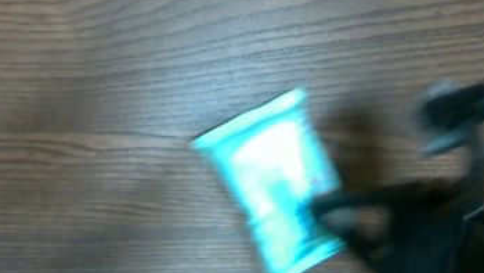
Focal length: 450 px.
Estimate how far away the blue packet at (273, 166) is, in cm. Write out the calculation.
Actual size ≈ 12.9 cm
Opposite edges: (245, 112), (322, 260)
Apparent size = √((322 - 245)² + (260 - 112)²) = 167 px
Distance = focal length · actual size / apparent size = 450 · 12.9 / 167 = 34.8 cm
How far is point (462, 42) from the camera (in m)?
0.384
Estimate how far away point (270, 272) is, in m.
0.342
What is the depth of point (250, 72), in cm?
35.3
